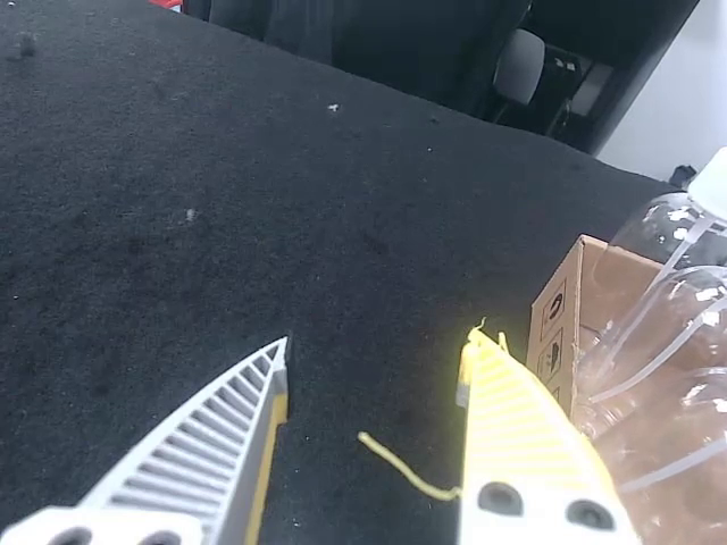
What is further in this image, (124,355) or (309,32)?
(309,32)

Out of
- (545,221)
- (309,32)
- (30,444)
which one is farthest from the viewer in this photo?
(309,32)

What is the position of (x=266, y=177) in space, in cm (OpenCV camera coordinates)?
(-5.6, -6.0, 34.4)

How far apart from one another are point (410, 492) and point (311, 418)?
5.2 centimetres

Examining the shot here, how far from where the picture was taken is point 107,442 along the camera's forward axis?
0.200 metres

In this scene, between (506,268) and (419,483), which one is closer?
(419,483)

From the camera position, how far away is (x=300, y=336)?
0.850 ft

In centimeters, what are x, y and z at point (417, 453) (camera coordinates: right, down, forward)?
(2.9, 8.2, 22.8)

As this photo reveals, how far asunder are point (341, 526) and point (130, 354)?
115 millimetres

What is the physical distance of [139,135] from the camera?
34.7 centimetres

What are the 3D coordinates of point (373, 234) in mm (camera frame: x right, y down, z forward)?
(14, -21, 327)

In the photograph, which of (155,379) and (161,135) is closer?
(155,379)

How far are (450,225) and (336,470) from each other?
0.191 metres

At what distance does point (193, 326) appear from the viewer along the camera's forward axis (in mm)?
246

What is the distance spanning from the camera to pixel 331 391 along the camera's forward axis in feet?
0.791

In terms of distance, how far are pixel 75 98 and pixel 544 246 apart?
1.122ft

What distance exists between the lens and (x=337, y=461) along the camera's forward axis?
21.9 centimetres

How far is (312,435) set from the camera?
0.225 m

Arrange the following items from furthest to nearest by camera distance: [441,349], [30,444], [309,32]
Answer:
[309,32] > [441,349] > [30,444]

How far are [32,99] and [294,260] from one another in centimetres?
22.3

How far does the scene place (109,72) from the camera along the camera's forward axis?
15.58 inches

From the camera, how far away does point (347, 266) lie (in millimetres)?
301

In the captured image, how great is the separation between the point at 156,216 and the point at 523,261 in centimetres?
22.9
